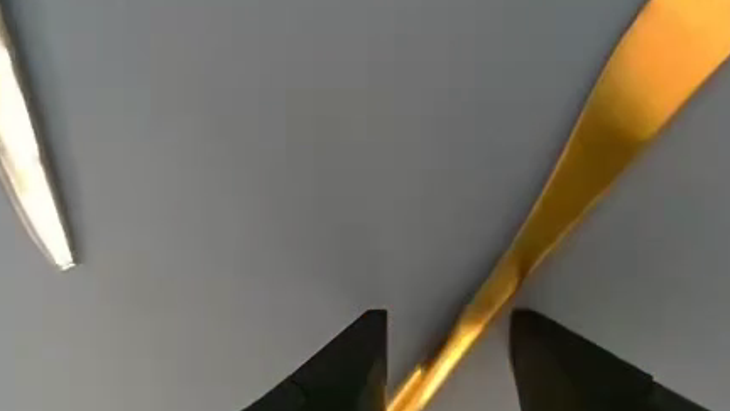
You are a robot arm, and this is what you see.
Input: Which is more close to camera, the spot at pixel (543, 230) or the spot at pixel (95, 344)?
Output: the spot at pixel (543, 230)
Input: The gold utensil at (622, 136) is less than 20 centimetres from camera, true?
Output: yes
Input: Could you work out the distance between the gold utensil at (622, 136) and the spot at pixel (24, 376)? I need it in cm. Round it.
Output: 15 centimetres
Input: distance from camera to the spot at pixel (467, 149)? I need it in cm. Round it.
Output: 10 centimetres
Input: Which has the larger distance to the camera, the spot at pixel (261, 53) or the spot at pixel (129, 371)?
Output: the spot at pixel (129, 371)
Input: Tell me which of the spot at pixel (24, 376) and the spot at pixel (680, 78) is more distant from the lens.
Output: the spot at pixel (24, 376)
Input: Taking depth into account, what's the distance between the spot at pixel (261, 53) and the spot at pixel (680, 78)? I need it in cm. Round it.
Output: 7 centimetres
